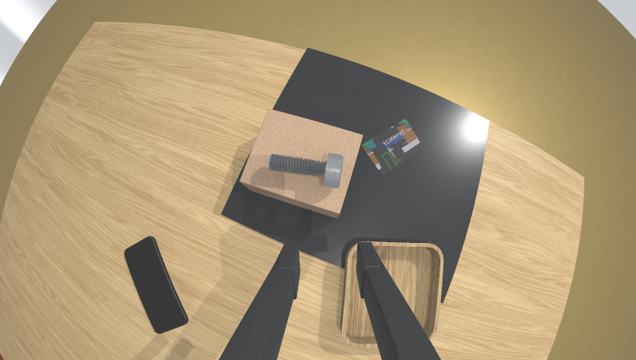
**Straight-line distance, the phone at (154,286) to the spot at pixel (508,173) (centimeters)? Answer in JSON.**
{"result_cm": 59.2}

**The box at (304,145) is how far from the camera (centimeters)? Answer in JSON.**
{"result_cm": 32.5}

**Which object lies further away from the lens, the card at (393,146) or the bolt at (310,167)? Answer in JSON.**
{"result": "card"}

